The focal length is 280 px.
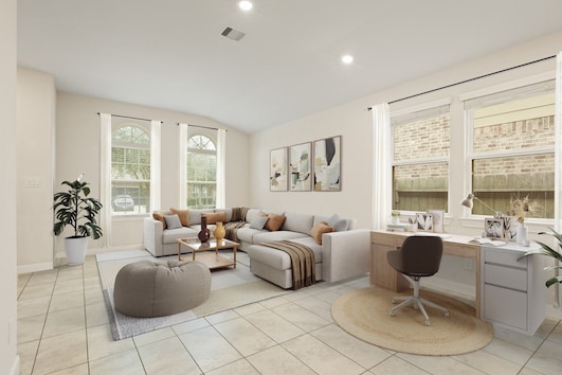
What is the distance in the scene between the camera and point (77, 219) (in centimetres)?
498

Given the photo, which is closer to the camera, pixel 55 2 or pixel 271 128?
pixel 55 2

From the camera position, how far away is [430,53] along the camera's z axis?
11.2 feet

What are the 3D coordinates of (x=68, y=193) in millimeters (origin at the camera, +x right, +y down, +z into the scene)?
(-3727, 104, 4923)

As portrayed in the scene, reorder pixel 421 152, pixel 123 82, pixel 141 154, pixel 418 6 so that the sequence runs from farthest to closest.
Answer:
pixel 141 154
pixel 123 82
pixel 421 152
pixel 418 6

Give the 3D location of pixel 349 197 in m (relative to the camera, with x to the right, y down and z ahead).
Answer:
(1.19, 0.18, 4.91)

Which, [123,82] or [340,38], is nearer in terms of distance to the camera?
[340,38]

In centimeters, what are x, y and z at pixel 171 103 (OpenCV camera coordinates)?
(-229, -176, 595)

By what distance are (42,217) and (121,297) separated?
2.82 meters

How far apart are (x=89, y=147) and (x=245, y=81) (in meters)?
3.42

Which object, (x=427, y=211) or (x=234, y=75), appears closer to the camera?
(x=427, y=211)

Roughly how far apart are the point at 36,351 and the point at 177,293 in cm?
109

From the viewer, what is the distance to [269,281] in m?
3.75

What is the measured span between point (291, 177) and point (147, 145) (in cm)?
327

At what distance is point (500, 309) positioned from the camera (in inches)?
103

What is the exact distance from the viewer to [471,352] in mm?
2184

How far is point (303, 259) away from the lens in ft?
11.9

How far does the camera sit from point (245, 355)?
6.93 ft

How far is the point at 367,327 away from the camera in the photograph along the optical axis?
8.38 ft

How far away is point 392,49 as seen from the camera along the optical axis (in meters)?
3.45

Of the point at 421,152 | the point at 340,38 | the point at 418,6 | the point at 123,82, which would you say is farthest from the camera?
the point at 123,82

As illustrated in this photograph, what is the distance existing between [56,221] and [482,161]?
22.2ft

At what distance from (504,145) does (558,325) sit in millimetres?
1900
